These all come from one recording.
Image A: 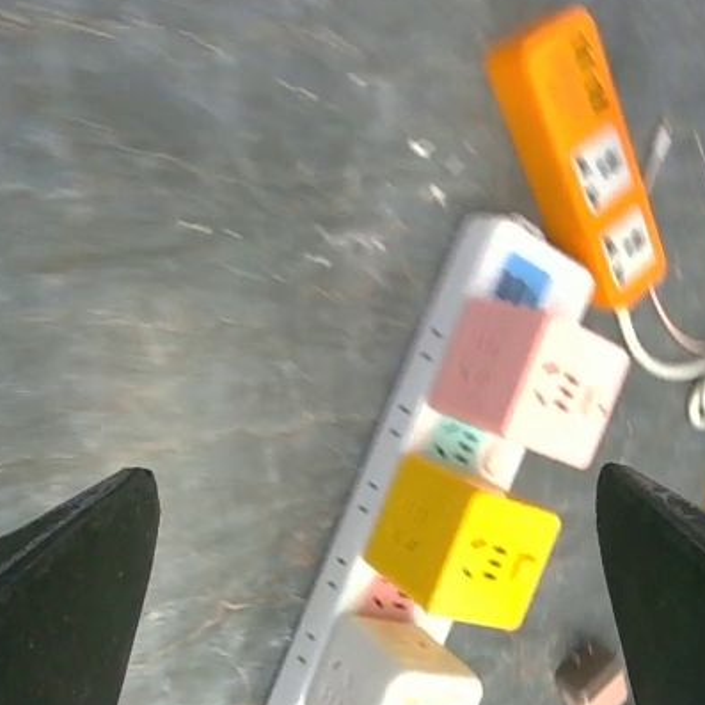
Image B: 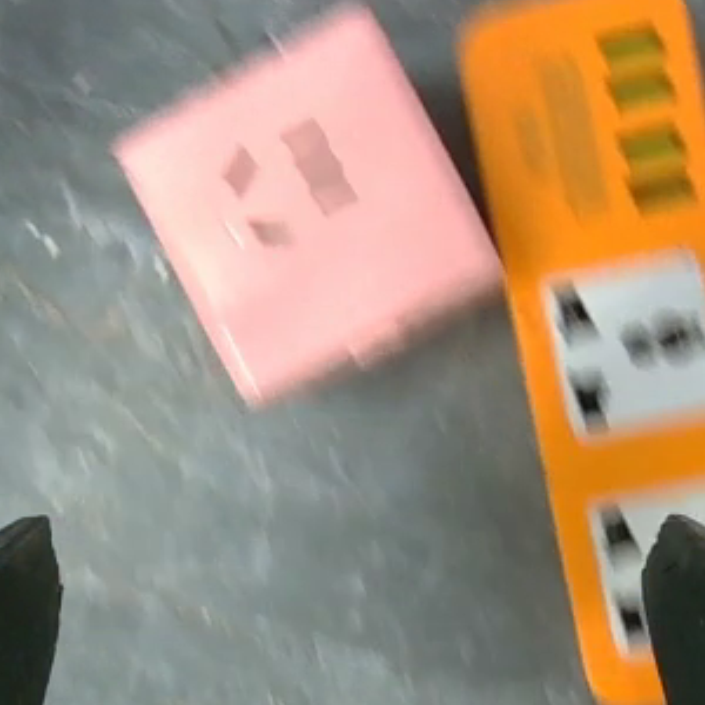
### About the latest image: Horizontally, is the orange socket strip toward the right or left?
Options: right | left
right

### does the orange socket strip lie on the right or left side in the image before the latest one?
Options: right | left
right

